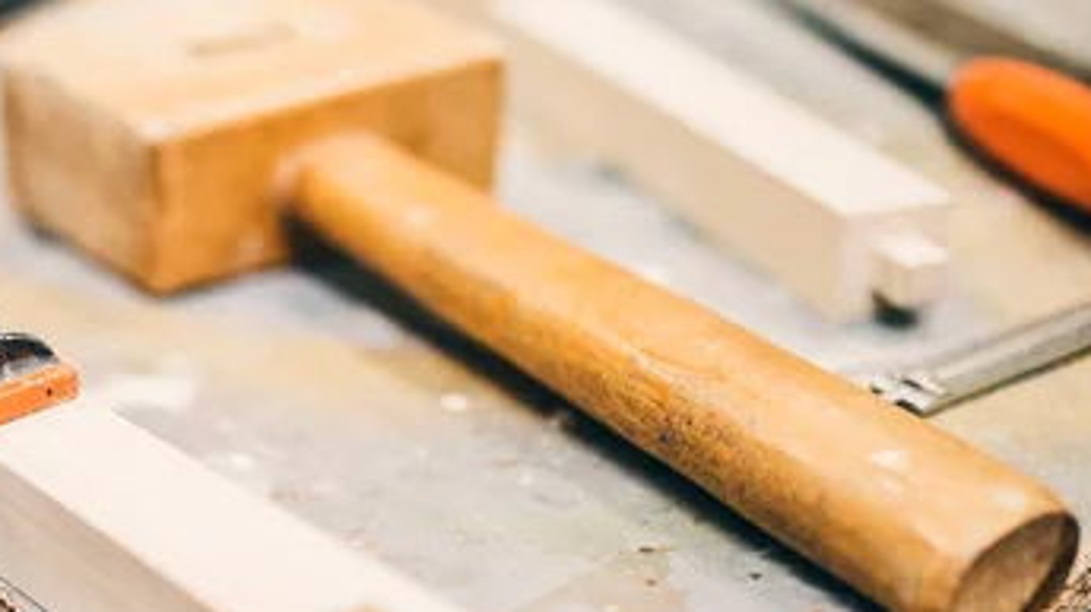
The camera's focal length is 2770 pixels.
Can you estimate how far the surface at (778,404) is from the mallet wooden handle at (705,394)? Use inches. Straight line: 0.8 in.
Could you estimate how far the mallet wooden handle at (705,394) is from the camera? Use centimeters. 70.8 cm or so.
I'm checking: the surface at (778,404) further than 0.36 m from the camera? yes
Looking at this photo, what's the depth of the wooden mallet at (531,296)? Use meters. 0.758 m, roughly.
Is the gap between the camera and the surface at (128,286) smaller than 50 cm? no
